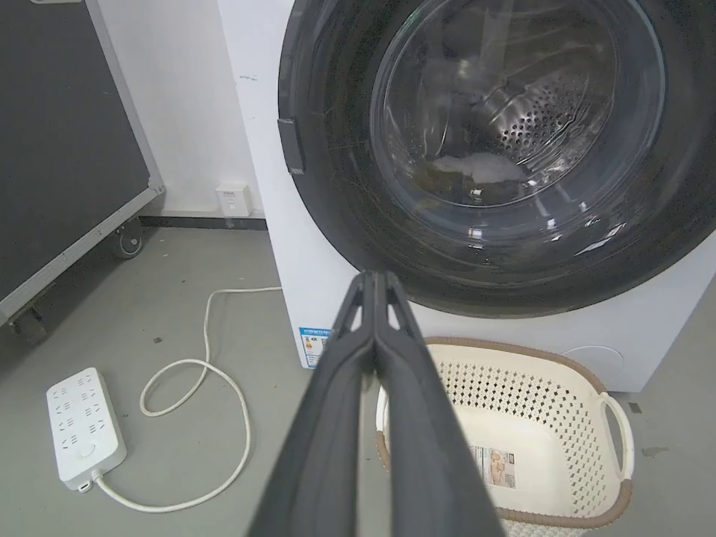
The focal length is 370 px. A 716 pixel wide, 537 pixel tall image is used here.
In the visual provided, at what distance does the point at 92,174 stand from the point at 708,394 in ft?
4.679

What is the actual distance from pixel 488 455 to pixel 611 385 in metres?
0.247

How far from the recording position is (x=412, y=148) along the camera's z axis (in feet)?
1.494

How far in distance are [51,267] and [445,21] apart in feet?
3.107

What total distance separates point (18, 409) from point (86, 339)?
0.616 feet

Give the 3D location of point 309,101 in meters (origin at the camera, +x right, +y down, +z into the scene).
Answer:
(-0.052, -0.178, 0.386)

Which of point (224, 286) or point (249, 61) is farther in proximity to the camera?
point (224, 286)

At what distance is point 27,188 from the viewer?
0.770 metres

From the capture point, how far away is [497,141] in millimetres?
434

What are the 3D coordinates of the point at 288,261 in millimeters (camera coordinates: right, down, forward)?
(-105, -10, 554)

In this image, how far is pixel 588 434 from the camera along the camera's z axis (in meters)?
0.490

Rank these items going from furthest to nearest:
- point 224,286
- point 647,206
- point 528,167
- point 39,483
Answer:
point 224,286 → point 39,483 → point 528,167 → point 647,206

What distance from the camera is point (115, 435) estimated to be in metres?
0.640

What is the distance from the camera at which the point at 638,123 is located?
367 mm

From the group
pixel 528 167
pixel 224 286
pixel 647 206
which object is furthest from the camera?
pixel 224 286

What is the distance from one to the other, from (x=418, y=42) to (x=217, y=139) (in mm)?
847

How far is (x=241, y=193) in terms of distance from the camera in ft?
3.724

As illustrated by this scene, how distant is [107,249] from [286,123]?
105.4cm

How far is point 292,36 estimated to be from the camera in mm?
349

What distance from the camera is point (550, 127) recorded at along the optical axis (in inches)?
16.14

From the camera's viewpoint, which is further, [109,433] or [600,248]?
[109,433]

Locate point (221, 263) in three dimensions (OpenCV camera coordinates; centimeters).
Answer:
(-40.1, -1.4, 109.1)

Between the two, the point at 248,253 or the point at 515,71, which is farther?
the point at 248,253
